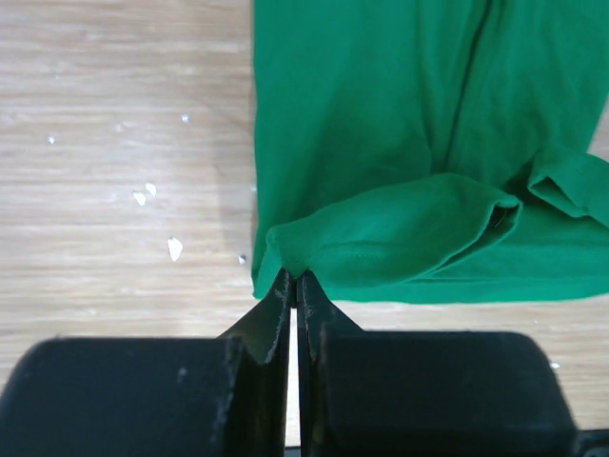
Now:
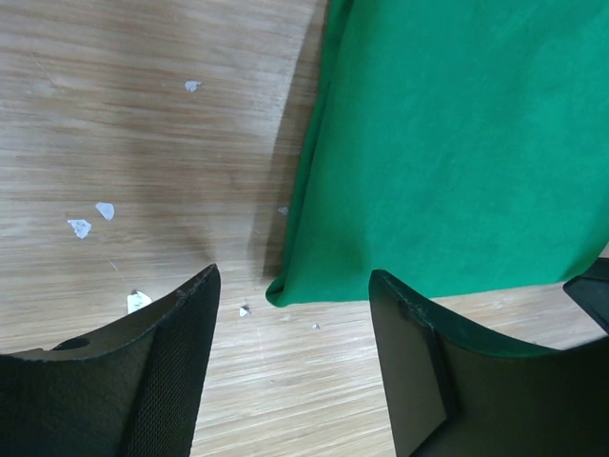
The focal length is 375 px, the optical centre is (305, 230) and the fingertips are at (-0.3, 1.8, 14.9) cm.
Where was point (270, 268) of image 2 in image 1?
[252, 228]
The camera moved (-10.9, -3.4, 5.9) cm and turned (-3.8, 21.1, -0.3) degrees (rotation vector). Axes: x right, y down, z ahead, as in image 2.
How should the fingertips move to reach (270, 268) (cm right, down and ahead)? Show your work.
Match in image 1: (252, 228)
Lens distortion: small
Without the rotation = (252, 228) rotated by (3.8, -21.1, 0.3) degrees = (96, 200)
Disparity in x = 96 − 270 = -174 px
Pixels from centre = 96 − 305 = -209 px
Depth = (focal length × move right − pixels from centre × move ahead) / disparity = (375 × (-10.9) − (-209) × 5.9) / (-174) = (-4087.5 − (-1233.1)) / (-174) = -2854.4 / (-174) = 16.4 cm
Right of the camera = (x − centre x) × depth / focal length = (270 − 305) × 16.4 / 375 = -1.5 cm
Down from the camera = (y − centre y) × depth / focal length = (268 − 230) × 16.4 / 375 = 1.7 cm
Offset = (right, down, depth) − fingertips = (-1.5, 1.7, 16.4) − (-0.3, 1.8, 14.9) = (-1.2, -0.1, 1.5) cm
If I closed now, would that point be between the fingertips? maybe
